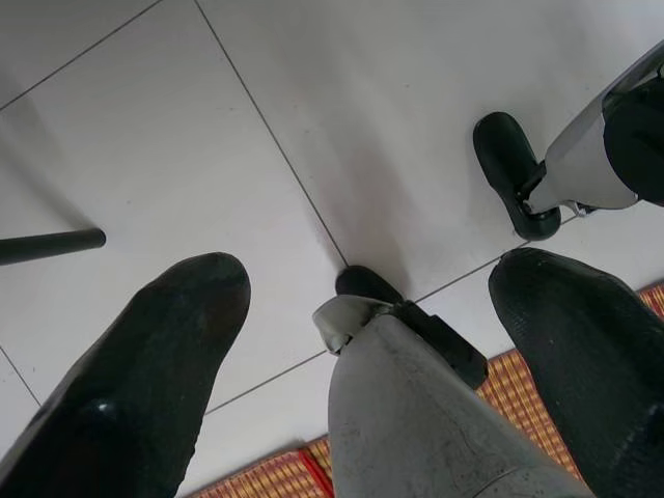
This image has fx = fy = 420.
How far off is the spot at pixel (x=224, y=163) from whoever took this picture (millimeters)?
Answer: 596
How far off is the spot at pixel (x=545, y=170) from whoever took this picture (millimeters)?
Answer: 493
How far off is the spot at pixel (x=291, y=292) from whoever took this picture (millimeters)?
Answer: 613
How far off is the spot at pixel (x=132, y=253) from whoever took this picture (millimeters)?
Answer: 610
How far off is the spot at pixel (x=395, y=279) from whoever took this picture (millimeters)?
Answer: 617
How far off is the spot at pixel (x=563, y=47) from whoever took this picture (millimeters)?
Answer: 567
